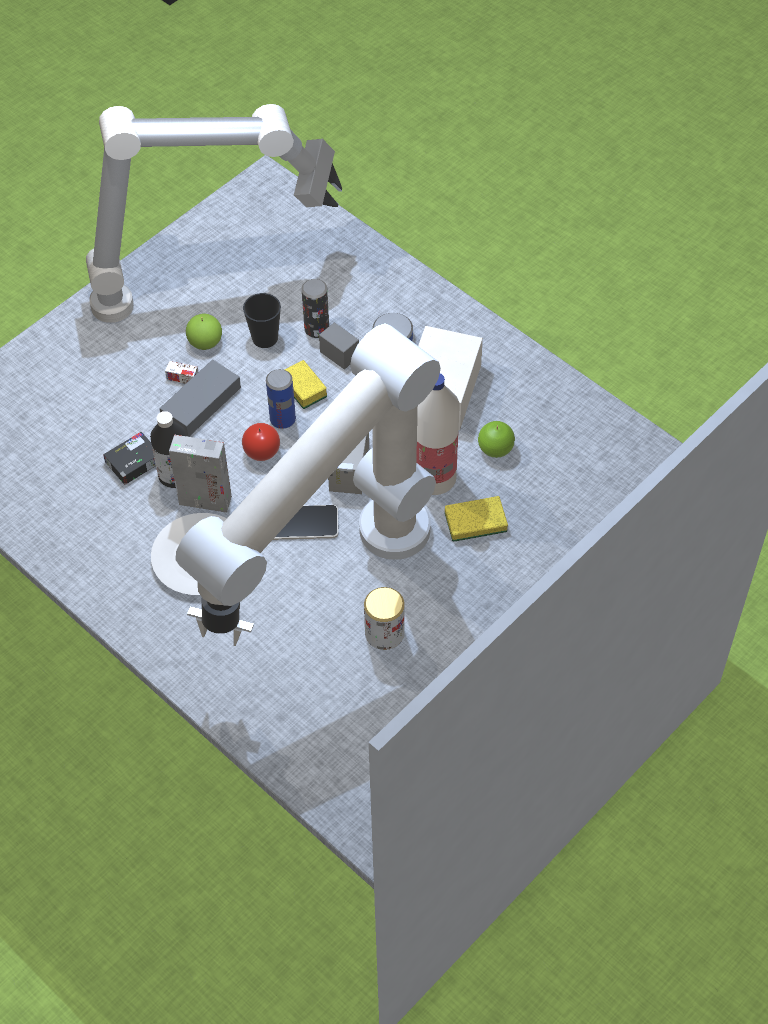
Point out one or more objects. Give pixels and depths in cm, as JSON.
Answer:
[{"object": "sponge", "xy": [306, 385], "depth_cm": 354.3}, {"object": "can", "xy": [280, 398], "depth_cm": 343.4}]

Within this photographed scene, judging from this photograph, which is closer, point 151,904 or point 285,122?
point 285,122

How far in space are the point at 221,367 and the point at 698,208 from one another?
1.860m

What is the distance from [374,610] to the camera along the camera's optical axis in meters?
3.151

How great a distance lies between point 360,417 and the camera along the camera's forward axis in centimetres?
292.1

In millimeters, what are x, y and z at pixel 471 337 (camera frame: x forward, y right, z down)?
(3534, 178, -355)

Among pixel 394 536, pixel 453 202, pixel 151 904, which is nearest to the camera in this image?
pixel 394 536

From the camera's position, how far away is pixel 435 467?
3349mm

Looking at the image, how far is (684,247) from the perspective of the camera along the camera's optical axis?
15.680 ft

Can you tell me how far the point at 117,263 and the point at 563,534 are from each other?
1.075m

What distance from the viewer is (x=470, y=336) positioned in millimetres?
3535

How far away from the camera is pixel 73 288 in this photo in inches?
185.73

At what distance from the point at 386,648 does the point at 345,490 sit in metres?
0.366

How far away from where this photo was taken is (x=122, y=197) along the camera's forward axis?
3425 mm

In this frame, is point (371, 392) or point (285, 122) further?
point (285, 122)

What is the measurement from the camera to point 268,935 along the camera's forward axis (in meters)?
3.688

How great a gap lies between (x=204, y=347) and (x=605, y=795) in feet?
4.273

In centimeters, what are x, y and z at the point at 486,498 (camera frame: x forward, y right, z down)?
(338.9, 20.0, -2.6)
